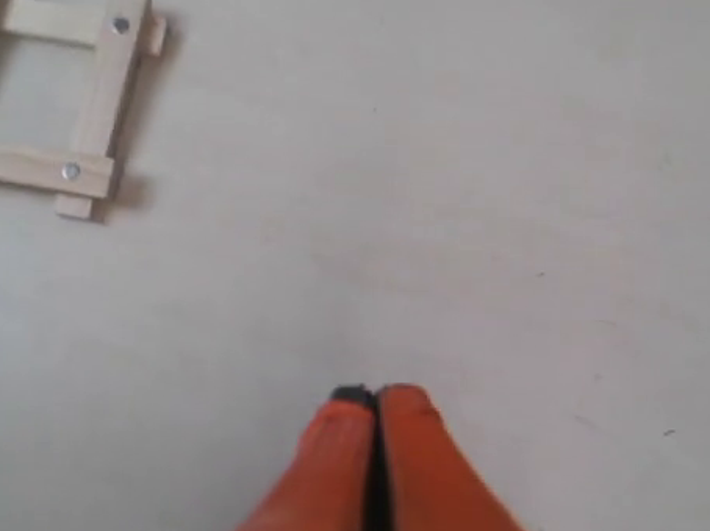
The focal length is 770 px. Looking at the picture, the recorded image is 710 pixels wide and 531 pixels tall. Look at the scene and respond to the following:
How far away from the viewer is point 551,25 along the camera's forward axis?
0.361 m

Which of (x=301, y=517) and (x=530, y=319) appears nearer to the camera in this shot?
(x=301, y=517)

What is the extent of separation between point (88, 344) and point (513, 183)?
0.201 meters

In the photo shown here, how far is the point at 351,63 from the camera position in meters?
0.365

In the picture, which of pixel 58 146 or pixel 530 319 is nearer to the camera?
pixel 530 319

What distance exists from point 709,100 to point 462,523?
1.060ft

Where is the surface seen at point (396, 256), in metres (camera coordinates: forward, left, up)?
(0.341, -0.018, 0.004)

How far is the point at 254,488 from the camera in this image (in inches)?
12.71

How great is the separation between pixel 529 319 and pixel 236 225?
5.37 inches

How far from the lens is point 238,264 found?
0.346 meters

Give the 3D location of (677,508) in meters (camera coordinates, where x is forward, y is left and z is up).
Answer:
(0.308, -0.128, -0.096)

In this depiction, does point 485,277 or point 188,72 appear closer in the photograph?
point 485,277

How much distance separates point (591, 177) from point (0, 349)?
271mm

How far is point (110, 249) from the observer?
1.158 ft

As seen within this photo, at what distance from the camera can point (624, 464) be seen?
0.313m

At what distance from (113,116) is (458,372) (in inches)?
7.66

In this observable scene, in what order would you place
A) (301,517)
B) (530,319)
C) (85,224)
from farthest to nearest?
(85,224), (530,319), (301,517)

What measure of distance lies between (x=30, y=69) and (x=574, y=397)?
11.58 inches

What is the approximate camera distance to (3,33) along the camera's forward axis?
380 millimetres

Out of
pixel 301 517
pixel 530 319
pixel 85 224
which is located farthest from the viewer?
pixel 85 224

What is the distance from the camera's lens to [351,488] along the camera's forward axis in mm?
87

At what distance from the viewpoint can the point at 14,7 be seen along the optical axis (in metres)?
0.378

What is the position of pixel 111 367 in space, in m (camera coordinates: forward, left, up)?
(0.340, 0.105, -0.044)
